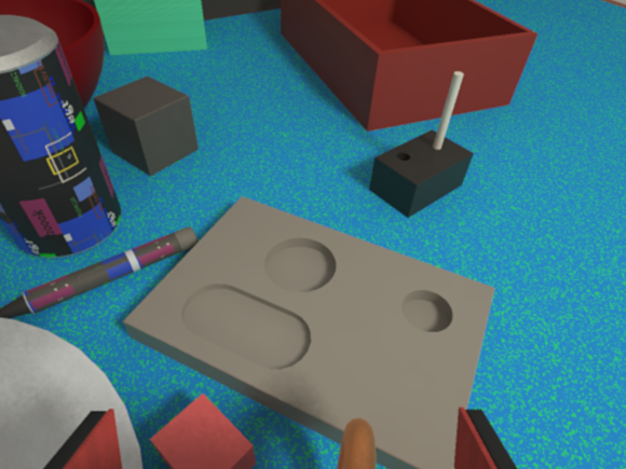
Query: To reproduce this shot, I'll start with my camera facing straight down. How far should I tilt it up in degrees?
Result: 45 degrees.
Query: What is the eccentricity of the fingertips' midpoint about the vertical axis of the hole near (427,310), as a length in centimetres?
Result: 11.5 cm.
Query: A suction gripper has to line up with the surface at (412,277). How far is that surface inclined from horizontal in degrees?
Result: 0 degrees.
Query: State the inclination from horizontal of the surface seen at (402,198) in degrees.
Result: 90 degrees.
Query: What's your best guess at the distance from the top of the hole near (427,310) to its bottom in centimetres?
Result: 0.9 cm.
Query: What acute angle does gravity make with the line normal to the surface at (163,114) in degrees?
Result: 89 degrees.
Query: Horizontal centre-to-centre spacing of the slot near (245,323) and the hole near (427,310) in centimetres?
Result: 9.8 cm.
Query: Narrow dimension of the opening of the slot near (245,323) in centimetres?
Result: 3.5 cm.
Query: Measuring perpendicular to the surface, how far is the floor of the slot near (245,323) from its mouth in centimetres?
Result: 0.5 cm.
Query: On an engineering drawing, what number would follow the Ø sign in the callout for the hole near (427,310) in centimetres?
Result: 2.8 cm.
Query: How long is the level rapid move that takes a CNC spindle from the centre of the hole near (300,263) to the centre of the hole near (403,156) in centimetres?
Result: 11.8 cm.
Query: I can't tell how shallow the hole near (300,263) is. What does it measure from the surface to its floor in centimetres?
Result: 0.8 cm.
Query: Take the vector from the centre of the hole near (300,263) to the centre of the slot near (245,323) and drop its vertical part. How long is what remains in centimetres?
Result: 5.0 cm.
